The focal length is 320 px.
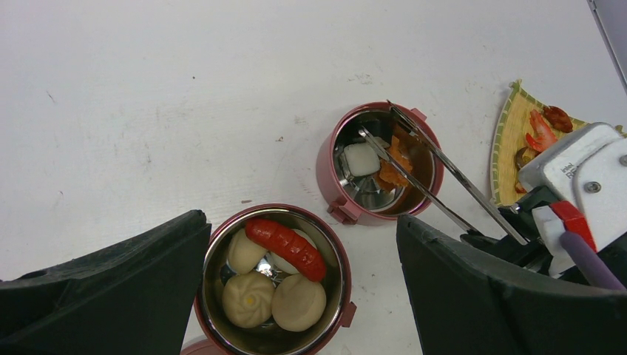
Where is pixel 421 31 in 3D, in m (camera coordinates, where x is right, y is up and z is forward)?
(0.178, 0.242, 0.513)

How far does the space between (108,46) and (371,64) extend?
13.99 inches

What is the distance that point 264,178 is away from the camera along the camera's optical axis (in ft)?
1.331

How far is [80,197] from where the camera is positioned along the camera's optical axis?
1.168 ft

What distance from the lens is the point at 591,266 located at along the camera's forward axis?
110mm

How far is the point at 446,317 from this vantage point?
0.093 m

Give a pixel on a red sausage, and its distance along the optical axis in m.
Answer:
(285, 248), 0.311 m

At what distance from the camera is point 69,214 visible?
35.0 cm

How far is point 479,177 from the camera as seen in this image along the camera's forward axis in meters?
0.475

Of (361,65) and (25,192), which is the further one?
(361,65)

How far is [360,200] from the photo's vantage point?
0.422 metres

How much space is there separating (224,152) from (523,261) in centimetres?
32.9

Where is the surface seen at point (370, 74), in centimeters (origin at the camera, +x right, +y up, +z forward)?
(8.7, 15.9, 47.4)

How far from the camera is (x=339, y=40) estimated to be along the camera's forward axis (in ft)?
1.561

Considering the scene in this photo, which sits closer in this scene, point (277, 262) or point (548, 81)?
point (277, 262)

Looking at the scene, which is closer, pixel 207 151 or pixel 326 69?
pixel 207 151

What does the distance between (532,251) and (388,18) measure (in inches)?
17.42

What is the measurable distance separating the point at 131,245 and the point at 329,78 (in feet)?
1.326
